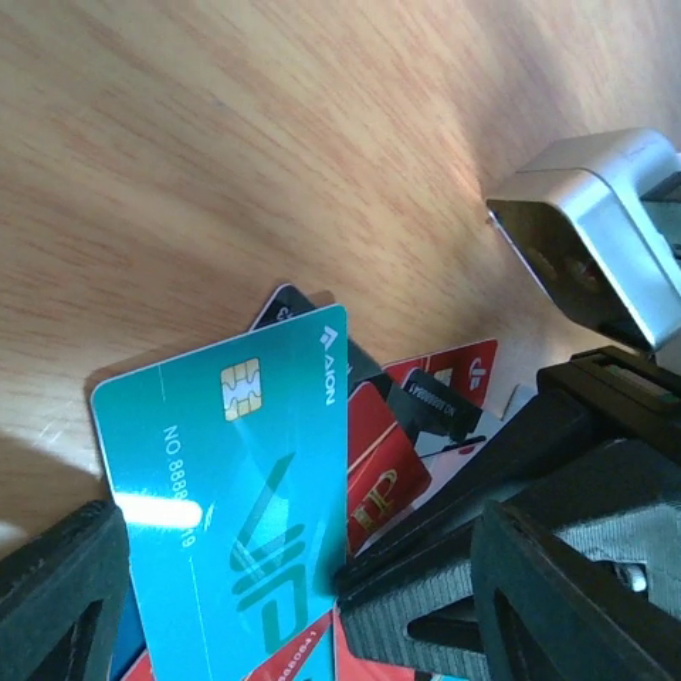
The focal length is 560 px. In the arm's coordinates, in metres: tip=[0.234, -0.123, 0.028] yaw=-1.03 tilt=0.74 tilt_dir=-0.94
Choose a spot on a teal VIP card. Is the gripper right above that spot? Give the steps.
Teal VIP card: at (222, 436)
Going straight down, the gripper lands at: (229, 478)
Error right in the image ≈ -0.001 m
Error up in the image ≈ 0.010 m
Image right, in the arm's axes = (cos(yaw), sin(yaw)) = (cos(-1.03), sin(-1.03)) = (0.515, -0.857)
Image up, in the arm's axes = (-sin(yaw), cos(yaw)) = (0.857, 0.515)
Move = error right * image right + error up * image up = -0.001 * (0.515, -0.857) + 0.010 * (0.857, 0.515) = (0.008, 0.006) m
Goal = tip + move = (0.234, -0.123) + (0.008, 0.006) = (0.242, -0.117) m
Distance to move = sqrt(0.008^2 + 0.006^2) = 0.010 m
Lined up (within 0.02 m)? 0.010 < 0.02, so yes
